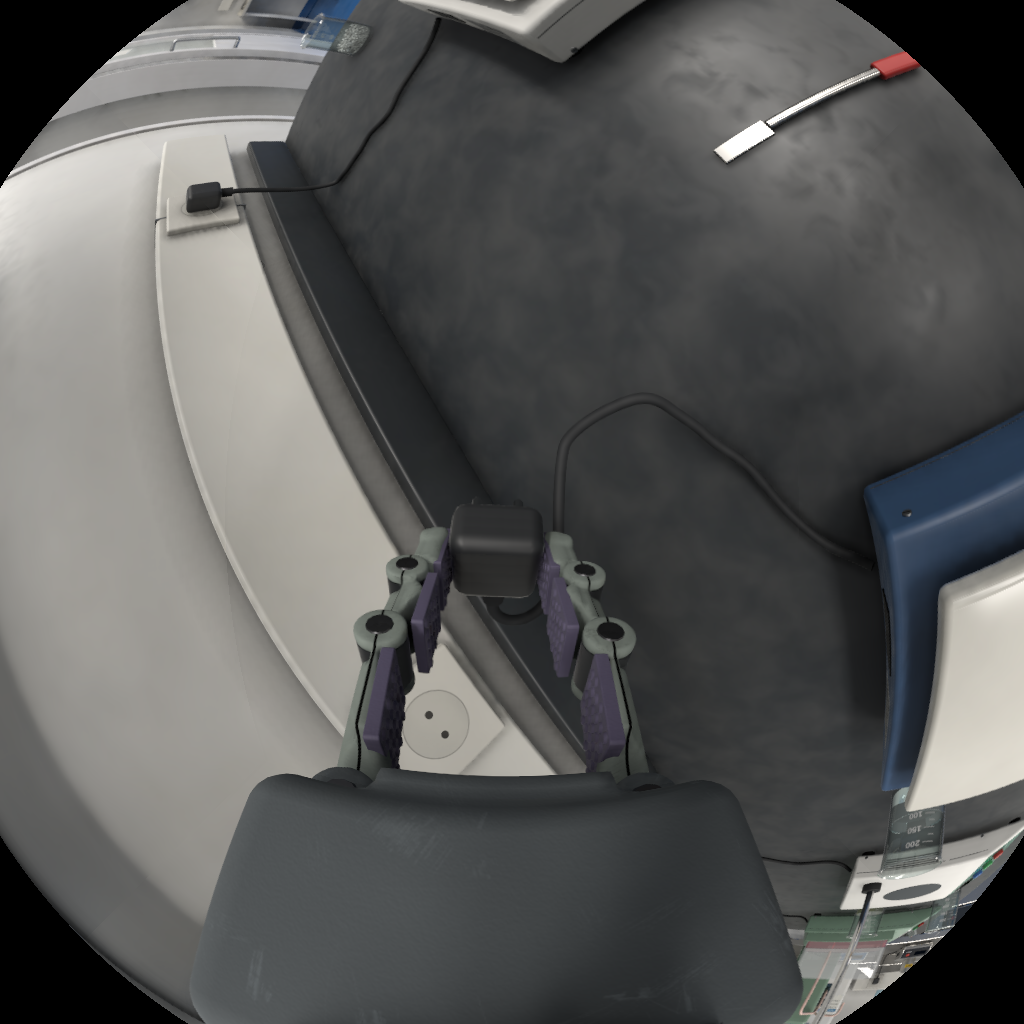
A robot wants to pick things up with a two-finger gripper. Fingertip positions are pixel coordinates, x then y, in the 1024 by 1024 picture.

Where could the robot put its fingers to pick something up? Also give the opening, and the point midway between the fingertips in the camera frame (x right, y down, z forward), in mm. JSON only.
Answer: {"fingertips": [[721, 469], [735, 421]], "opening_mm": 31, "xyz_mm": [126, -38, 184]}

